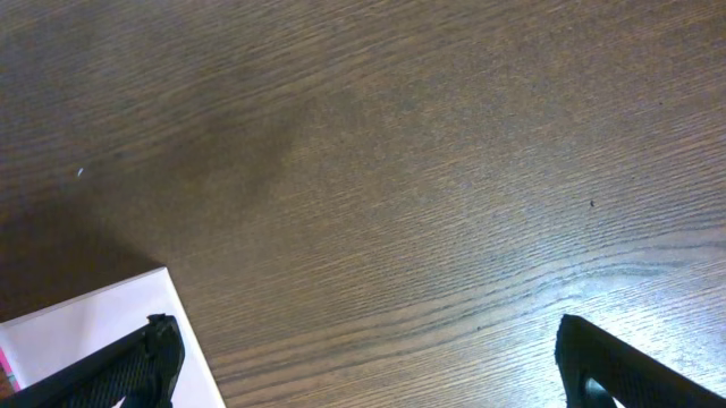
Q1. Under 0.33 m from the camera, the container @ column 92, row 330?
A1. yes

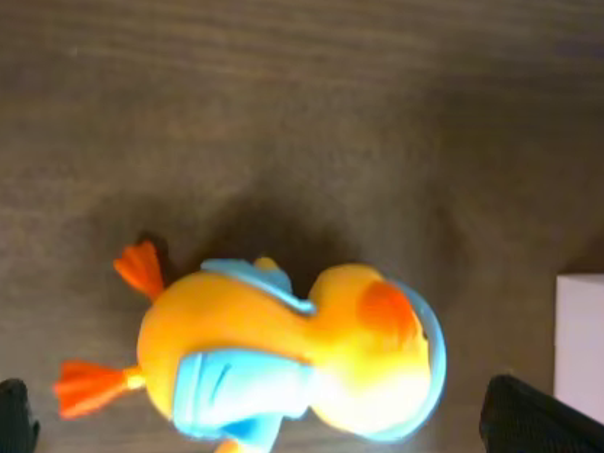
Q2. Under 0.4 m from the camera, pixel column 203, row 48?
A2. yes

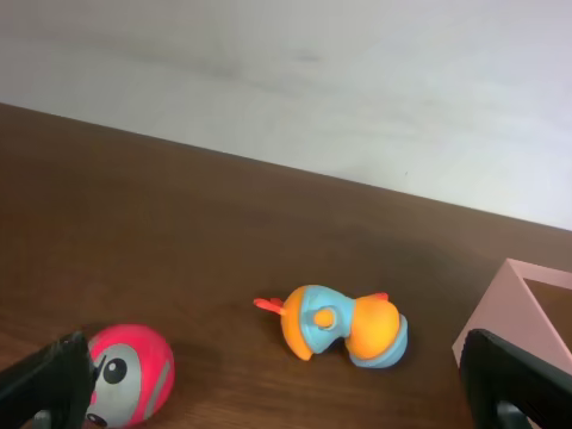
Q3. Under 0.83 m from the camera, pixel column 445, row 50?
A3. yes

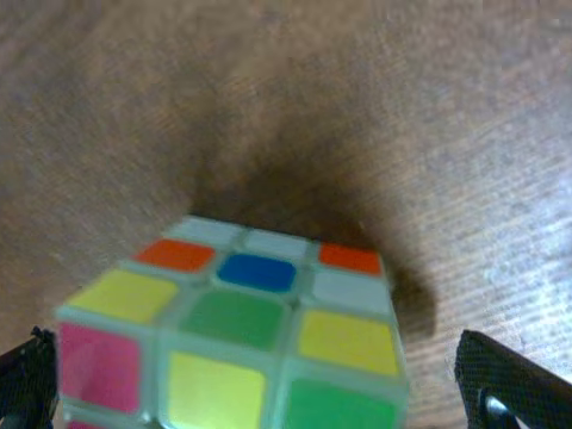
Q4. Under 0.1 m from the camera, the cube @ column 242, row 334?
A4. yes

